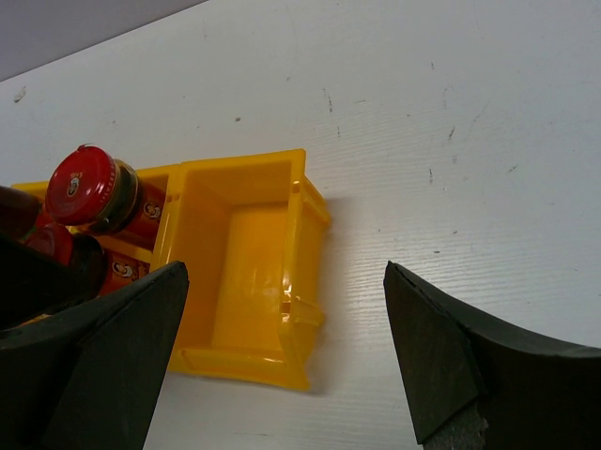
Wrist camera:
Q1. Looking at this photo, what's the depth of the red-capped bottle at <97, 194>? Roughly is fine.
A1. 271 mm

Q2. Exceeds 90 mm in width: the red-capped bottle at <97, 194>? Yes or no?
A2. No

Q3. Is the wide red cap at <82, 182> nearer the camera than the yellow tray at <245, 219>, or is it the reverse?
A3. The wide red cap

